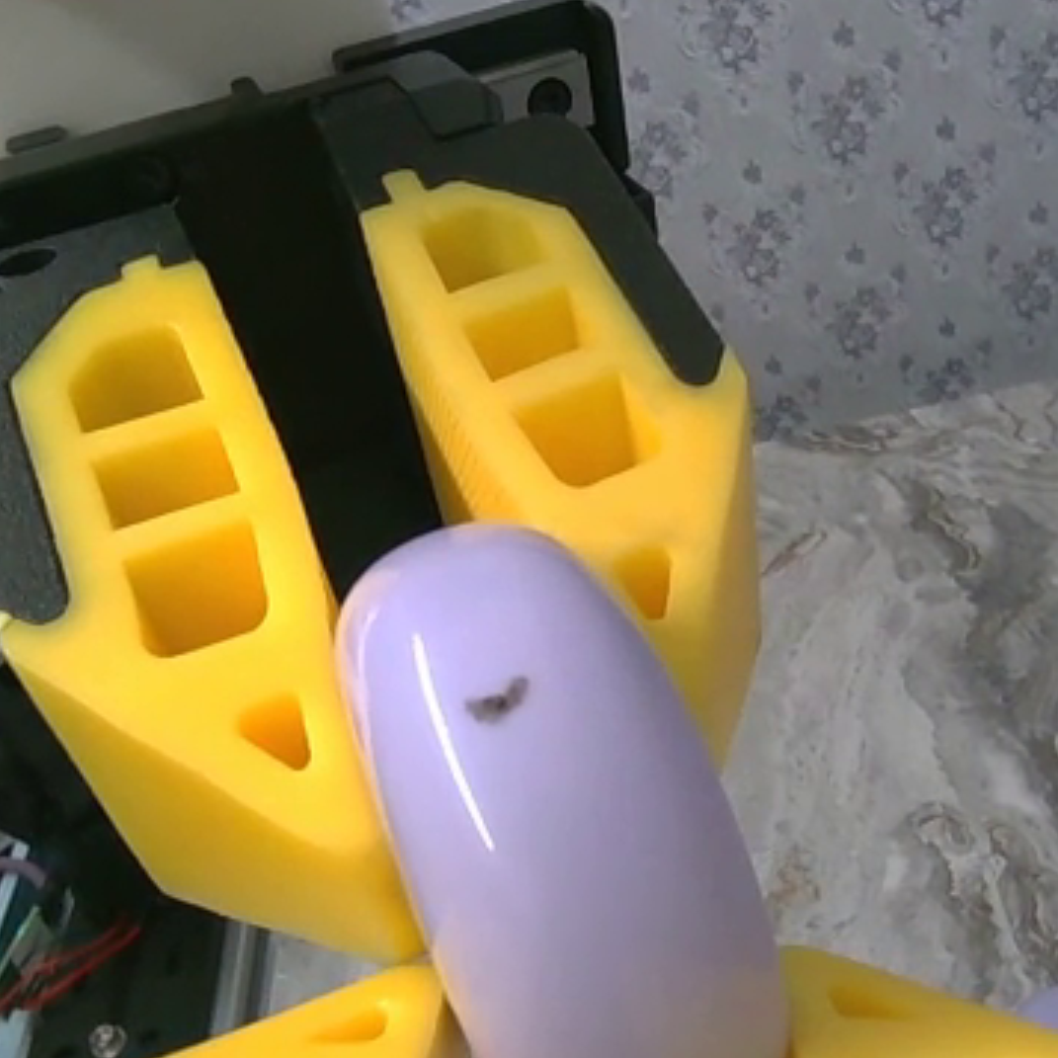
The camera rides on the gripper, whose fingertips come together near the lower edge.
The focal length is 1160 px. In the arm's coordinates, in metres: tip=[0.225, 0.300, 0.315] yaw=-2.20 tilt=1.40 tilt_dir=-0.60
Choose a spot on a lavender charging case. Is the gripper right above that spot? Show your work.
Lavender charging case: at (576, 872)
Going straight down, the gripper lands at: (607, 1010)
Offset right in the picture: about 0.002 m
Offset up in the picture: about -0.013 m, ignoring height (the point only appears above the landing spot because of the viewpoint)
Picture right, in the arm's axes = (cos(yaw), sin(yaw)) = (cos(-2.20), sin(-2.20)) = (-0.589, -0.808)
Picture up, in the arm's axes = (-sin(yaw), cos(yaw)) = (0.808, -0.589)
Move = offset right * picture right + offset up * picture up = 0.002 * (-0.589, -0.808) + (-0.013) * (0.808, -0.589) = (-0.012, 0.006) m
Target = tip + move = (0.225, 0.300) + (-0.012, 0.006) = (0.213, 0.306) m
Distance to move = sqrt((-0.012)^2 + 0.006^2) = 0.013 m
Lined up (within 0.02 m)? 0.013 < 0.02, so yes
